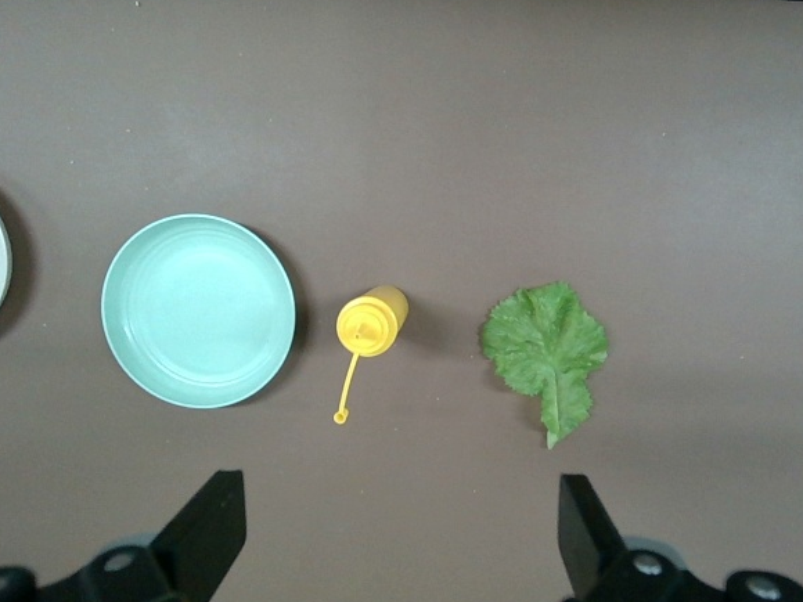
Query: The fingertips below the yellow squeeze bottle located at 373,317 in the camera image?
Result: Yes.
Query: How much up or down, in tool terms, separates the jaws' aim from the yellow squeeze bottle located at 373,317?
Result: 1.1 centimeters up.
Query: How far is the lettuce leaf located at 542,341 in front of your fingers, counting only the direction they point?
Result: 38.4 centimeters.
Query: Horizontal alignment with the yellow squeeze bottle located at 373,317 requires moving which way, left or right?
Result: Left.
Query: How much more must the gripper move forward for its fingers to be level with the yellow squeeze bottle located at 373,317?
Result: 24.8 centimeters.
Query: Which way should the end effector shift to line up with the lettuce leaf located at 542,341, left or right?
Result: Right.
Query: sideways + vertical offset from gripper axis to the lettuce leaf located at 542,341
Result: 11.7 centimeters right, then 3.6 centimeters down.
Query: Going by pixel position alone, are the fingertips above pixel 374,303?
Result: No.
